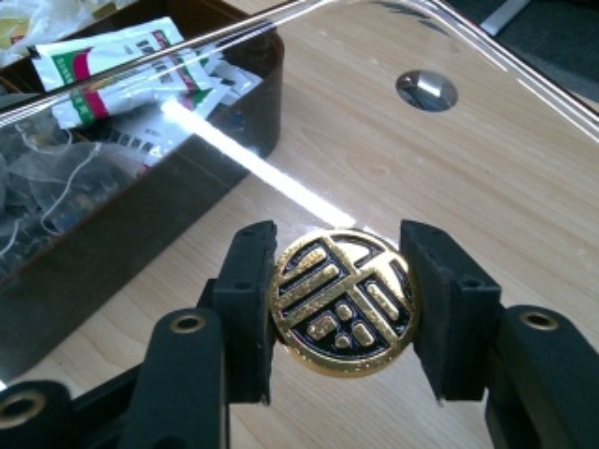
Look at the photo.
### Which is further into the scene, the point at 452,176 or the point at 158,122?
the point at 452,176

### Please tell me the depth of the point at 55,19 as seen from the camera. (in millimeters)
265 mm

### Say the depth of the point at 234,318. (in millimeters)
73 mm

